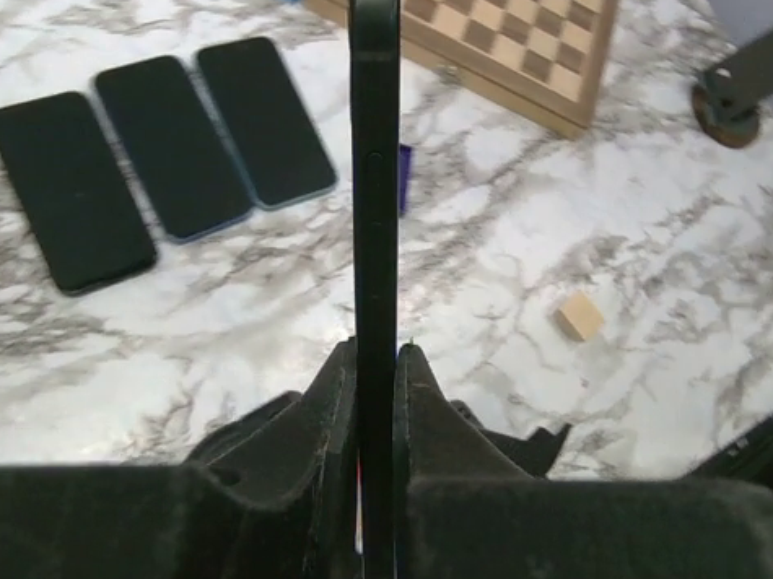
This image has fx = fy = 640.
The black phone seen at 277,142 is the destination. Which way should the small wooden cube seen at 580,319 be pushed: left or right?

Left.

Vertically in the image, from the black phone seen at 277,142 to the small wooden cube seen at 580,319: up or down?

Down.

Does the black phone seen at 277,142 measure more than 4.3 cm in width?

Yes.

